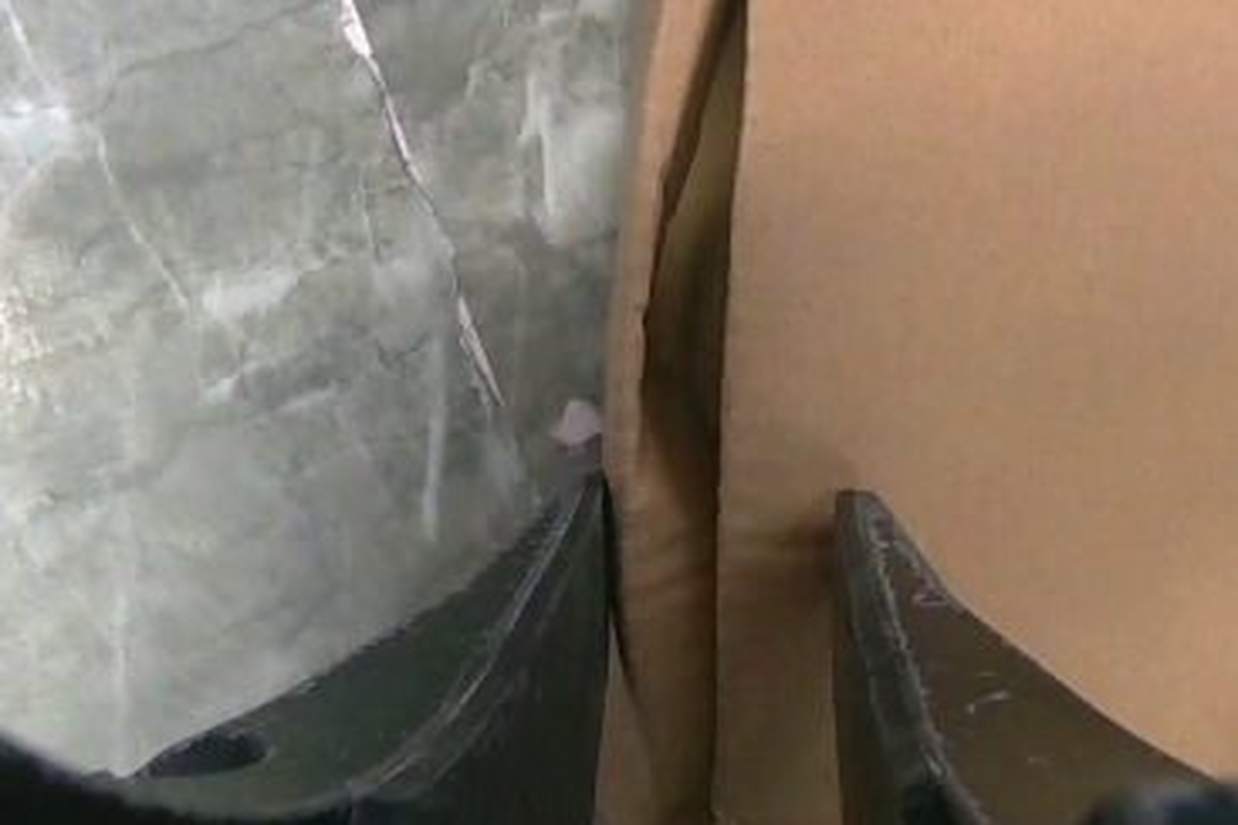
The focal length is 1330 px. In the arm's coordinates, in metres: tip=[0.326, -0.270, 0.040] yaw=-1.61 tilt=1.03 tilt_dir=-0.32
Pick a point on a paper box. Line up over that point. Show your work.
Paper box: pixel (1128, 140)
Going straight down, the gripper lands at: (727, 517)
Gap right in the picture ≈ 0.052 m
Gap up in the picture ≈ 0.048 m
Picture right, in the arm's axes = (cos(yaw), sin(yaw)) = (cos(-1.61), sin(-1.61)) = (-0.039, -0.999)
Picture up, in the arm's axes = (-sin(yaw), cos(yaw)) = (0.999, -0.039)
Move = gap right × picture right + gap up × picture up = 0.052 × (-0.039, -0.999) + 0.048 × (0.999, -0.039) = (0.046, -0.054) m
Target = tip + move = (0.326, -0.270) + (0.046, -0.054) = (0.372, -0.324) m
Length of the move = √(0.046² + (-0.054)²) = 0.071 m
Already lined up (within 0.02 m)? 0.071 ≥ 0.02, so no
